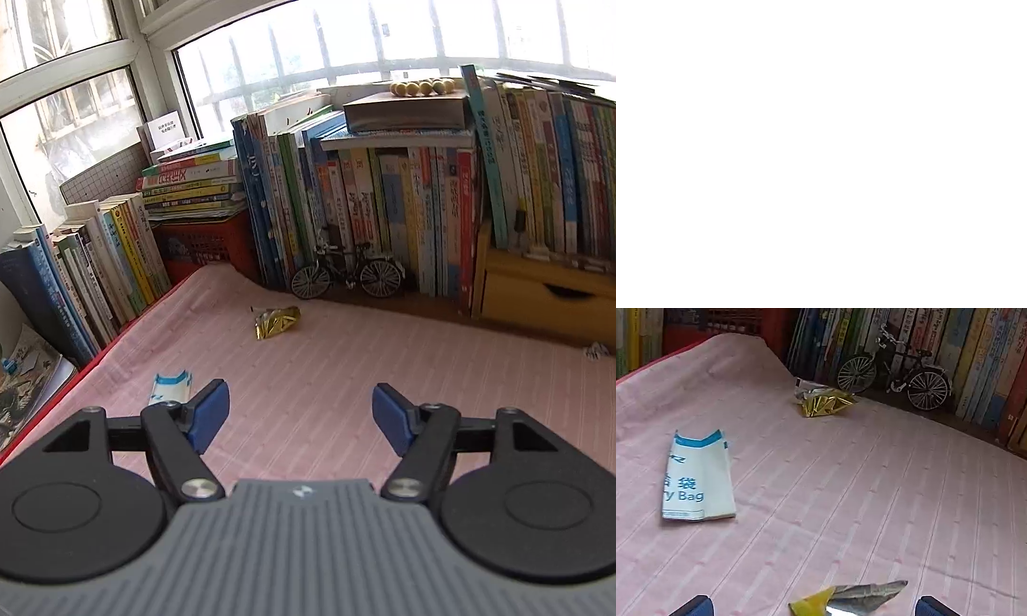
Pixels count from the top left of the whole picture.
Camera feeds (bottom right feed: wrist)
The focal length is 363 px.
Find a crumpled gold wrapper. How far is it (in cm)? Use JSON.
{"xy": [825, 404], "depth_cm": 43.3}
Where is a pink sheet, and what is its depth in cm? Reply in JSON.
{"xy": [965, 523], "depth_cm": 33.1}
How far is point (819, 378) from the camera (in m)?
0.524
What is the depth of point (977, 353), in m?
0.456
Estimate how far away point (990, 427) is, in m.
0.509
